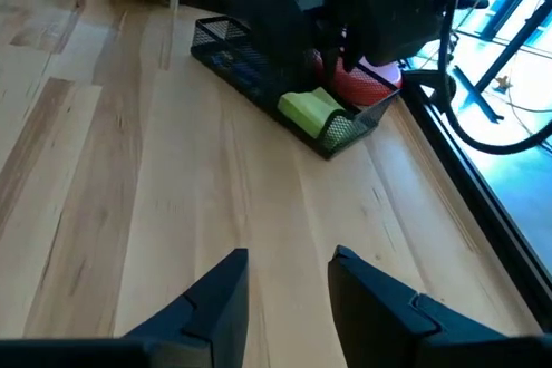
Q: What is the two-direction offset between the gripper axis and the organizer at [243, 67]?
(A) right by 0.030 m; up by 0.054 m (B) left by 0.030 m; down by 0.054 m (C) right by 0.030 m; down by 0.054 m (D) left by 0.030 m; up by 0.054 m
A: (D) left by 0.030 m; up by 0.054 m
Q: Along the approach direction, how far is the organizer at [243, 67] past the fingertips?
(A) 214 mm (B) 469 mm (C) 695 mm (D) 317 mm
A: (D) 317 mm
